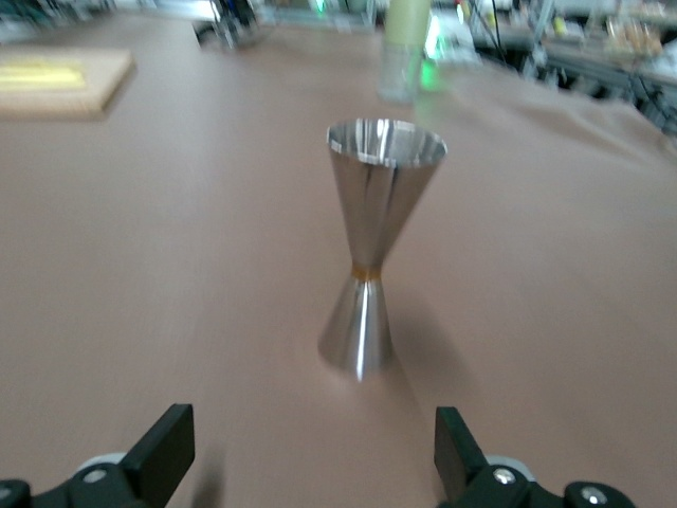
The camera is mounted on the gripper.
Input: How far does the spot at column 102, row 340 lie from the point of view of this shot, in inches?
Output: That's 8.3 inches.
Input: How far does the spot at column 537, row 303 lie from the point of view of this shot, in inches?
Output: That's 10.5 inches.
Input: How far does the spot at column 488, row 473 lie from the point of view of this shot, in inches?
Output: That's 4.1 inches.
Input: How far does the spot at column 658, row 260 lie from the point of view of this shot, in inches?
Output: That's 12.8 inches.
Input: How far does the spot at column 114, row 330 lie from the point of view of this shot, in inches?
Output: That's 8.5 inches.
Input: How far does the spot at column 391, row 94 lie from the point of view of this shot, in inches?
Output: That's 27.3 inches.
Input: From this vantage point, how far off is the spot at column 120, row 174, in inches?
Output: I'd say 14.8 inches.
